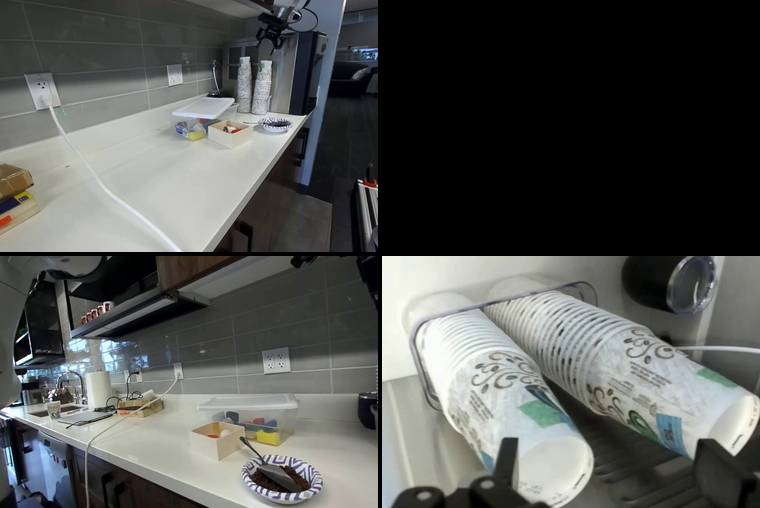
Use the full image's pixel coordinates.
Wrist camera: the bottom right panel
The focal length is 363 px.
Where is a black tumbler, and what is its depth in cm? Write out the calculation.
Position in the image: (666, 279)
Edge pixels: (622, 267), (713, 289)
Span in the image = sqrt((713 - 622)**2 + (289 - 267)**2) = 94 px
Actual span ~ 13.0 cm
Depth = focal length * actual span / span in the image = 363 * 13.0 / 94 = 50.2 cm
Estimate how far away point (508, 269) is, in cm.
46.5
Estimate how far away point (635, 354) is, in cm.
28.5
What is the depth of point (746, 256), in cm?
44.9
